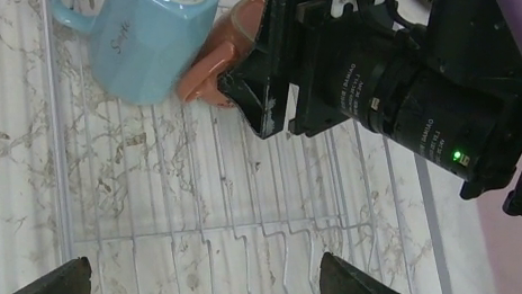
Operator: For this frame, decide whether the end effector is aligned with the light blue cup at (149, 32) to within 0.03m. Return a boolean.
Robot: false
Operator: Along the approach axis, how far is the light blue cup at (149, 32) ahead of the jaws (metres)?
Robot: 0.199m along the approach axis.
